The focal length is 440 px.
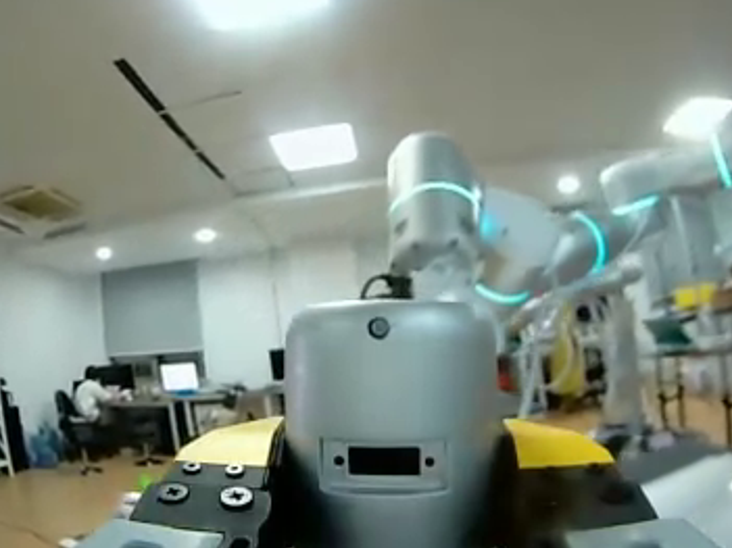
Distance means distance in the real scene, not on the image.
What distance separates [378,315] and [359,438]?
0.024m

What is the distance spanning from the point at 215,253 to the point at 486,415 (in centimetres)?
549.9

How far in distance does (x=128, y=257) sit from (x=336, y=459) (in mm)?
5700

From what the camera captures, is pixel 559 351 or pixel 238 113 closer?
pixel 238 113

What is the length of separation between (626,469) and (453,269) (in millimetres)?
567

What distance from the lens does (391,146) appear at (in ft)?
11.483

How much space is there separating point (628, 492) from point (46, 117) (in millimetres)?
3145

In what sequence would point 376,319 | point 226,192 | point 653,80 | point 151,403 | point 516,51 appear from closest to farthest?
point 376,319, point 516,51, point 653,80, point 226,192, point 151,403

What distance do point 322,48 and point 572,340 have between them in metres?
3.482

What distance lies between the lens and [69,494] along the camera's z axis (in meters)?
2.756

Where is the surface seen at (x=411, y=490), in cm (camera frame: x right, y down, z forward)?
(0.8, 4.2, 7.9)

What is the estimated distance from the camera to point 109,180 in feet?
10.492

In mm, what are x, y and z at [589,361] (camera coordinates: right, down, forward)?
(2258, 943, 4069)

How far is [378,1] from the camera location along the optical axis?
1871mm

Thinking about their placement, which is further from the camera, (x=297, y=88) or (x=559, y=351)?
(x=559, y=351)

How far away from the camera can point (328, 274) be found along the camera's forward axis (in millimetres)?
5269

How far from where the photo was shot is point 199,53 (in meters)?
2.026

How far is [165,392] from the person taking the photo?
4.753m

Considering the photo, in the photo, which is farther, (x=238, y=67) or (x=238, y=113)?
(x=238, y=113)

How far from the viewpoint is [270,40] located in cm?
204.8

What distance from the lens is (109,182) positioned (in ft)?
10.578

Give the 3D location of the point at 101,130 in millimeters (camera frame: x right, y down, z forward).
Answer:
(-1808, -914, 2481)

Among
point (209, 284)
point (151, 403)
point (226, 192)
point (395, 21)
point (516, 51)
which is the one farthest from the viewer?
point (209, 284)
